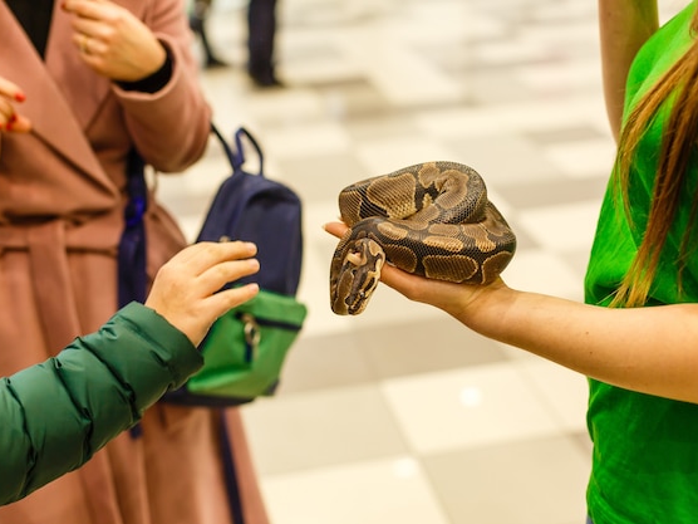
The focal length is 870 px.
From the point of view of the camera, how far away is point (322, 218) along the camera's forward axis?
406cm

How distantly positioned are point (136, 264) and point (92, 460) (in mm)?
358

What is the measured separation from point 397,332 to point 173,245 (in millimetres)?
1645

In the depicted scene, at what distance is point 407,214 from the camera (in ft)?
4.69

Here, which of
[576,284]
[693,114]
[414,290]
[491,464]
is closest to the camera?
[693,114]

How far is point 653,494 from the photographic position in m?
1.07

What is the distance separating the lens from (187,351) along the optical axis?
1136 mm

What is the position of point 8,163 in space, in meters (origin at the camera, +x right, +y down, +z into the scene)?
(-0.58, -0.17, 1.48)

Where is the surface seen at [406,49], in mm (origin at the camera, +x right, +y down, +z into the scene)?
(439, -1630, 6679)

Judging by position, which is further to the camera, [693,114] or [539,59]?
[539,59]

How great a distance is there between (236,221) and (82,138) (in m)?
0.34

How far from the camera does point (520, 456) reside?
8.57 feet

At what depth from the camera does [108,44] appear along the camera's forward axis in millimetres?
1497

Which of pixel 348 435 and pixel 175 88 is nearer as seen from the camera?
pixel 175 88

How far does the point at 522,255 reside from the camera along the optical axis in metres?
3.66

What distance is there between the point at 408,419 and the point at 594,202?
5.96 ft

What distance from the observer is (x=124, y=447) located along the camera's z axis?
1.61 metres

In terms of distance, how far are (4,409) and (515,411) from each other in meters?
2.03

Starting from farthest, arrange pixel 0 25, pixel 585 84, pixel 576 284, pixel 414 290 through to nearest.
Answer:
1. pixel 585 84
2. pixel 576 284
3. pixel 0 25
4. pixel 414 290

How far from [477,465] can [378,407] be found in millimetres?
417

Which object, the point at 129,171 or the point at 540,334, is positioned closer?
the point at 540,334

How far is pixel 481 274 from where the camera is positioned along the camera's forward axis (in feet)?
3.71

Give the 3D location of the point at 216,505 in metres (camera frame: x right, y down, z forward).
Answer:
(-0.28, 0.52, 1.86)
